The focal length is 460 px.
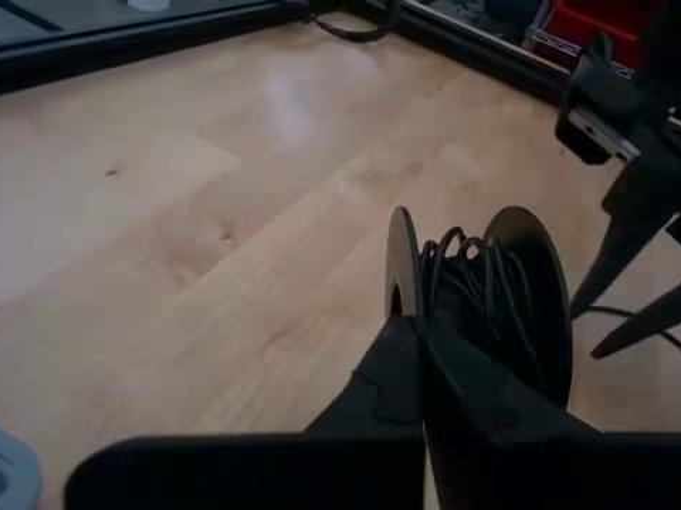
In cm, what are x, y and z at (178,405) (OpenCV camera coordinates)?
(-5.7, 5.3, 16.6)

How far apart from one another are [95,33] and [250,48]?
124 mm

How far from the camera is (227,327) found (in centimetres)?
19.3

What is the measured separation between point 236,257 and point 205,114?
0.440ft

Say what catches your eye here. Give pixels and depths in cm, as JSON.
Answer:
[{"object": "small black spool", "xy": [484, 303], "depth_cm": 10.9}]

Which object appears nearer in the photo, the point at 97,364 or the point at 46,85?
the point at 97,364

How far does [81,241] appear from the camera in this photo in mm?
209

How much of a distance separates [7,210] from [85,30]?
0.551ft

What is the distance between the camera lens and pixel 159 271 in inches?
8.15

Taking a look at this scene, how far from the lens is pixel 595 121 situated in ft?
0.673

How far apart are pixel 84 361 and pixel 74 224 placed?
0.074 metres

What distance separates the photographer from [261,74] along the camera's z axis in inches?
14.71

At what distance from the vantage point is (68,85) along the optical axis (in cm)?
29.6

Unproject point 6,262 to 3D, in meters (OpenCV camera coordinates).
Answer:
(-0.132, 0.003, 0.193)

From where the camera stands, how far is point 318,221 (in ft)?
0.842

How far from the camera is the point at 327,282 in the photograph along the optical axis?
0.225 metres

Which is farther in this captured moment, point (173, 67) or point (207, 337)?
point (173, 67)

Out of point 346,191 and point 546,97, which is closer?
point 346,191
